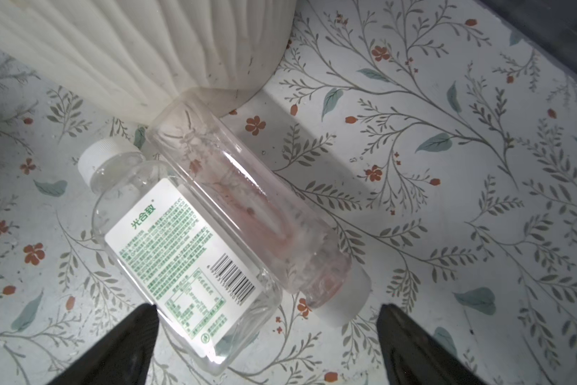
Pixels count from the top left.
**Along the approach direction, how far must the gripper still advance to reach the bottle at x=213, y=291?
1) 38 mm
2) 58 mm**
1)

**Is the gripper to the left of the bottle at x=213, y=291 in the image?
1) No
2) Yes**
1)

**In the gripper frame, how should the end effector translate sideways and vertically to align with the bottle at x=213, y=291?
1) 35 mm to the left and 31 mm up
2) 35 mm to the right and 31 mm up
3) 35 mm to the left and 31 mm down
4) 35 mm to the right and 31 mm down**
3)

